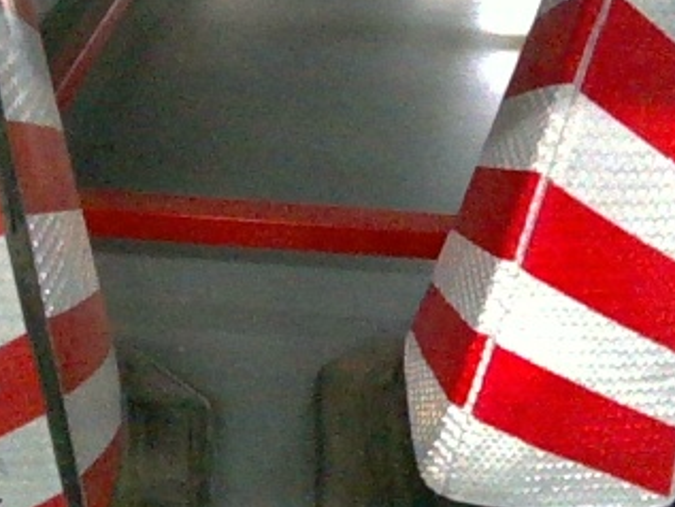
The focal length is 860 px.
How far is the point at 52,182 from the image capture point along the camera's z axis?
0.54 m

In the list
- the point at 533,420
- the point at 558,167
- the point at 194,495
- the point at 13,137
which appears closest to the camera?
the point at 13,137

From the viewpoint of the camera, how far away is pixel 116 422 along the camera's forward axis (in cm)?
70.1

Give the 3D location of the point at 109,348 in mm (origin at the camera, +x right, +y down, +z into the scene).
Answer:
(-192, 79, 708)

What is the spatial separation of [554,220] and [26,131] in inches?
13.68

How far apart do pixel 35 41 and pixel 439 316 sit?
39.0cm

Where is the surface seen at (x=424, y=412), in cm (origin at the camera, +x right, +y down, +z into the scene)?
(6.8, 13.0, 72.3)

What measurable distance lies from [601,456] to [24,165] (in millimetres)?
482

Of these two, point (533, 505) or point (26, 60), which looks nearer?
point (26, 60)

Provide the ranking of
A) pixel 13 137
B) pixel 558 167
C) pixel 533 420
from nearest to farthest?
pixel 13 137 < pixel 558 167 < pixel 533 420

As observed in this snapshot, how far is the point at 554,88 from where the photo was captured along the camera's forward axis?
0.57m

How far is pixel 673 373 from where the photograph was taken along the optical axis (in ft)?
2.15

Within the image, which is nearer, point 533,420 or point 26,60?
point 26,60

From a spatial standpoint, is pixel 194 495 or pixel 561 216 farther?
pixel 194 495

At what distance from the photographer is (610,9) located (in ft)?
1.74

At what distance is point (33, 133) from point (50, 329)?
12.4cm

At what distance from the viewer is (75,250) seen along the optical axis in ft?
1.95

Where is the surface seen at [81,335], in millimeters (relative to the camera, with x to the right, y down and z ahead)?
(-185, 59, 606)

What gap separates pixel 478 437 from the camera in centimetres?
68.1

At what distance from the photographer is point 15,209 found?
0.48 m

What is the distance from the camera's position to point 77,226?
1.990 feet

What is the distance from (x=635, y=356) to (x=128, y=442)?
0.43 m

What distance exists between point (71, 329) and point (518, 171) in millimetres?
327
